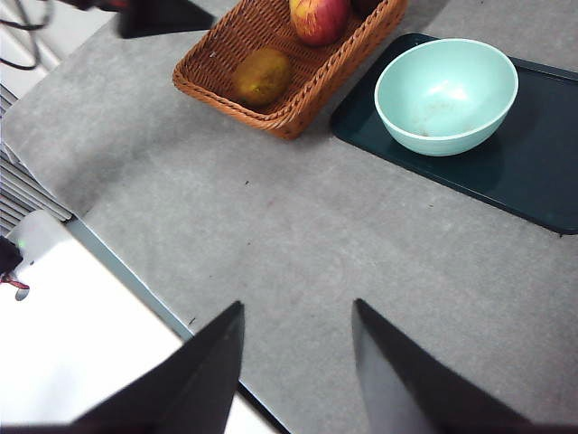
approach-axis distance from the fingertips to the white block:
23 centimeters
hand lateral shift for the white block:
22 centimeters left
the wicker basket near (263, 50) offset left or right of the fingertips:
4 centimeters left
the tray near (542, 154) side-to-side offset from the fingertips:
22 centimeters right
pre-approach fingertip alignment for the golden fruit:
4 centimeters left; 5 centimeters up
Fingers up or down in cam image for the wicker basket:
up
the golden fruit camera distance:
45 centimeters
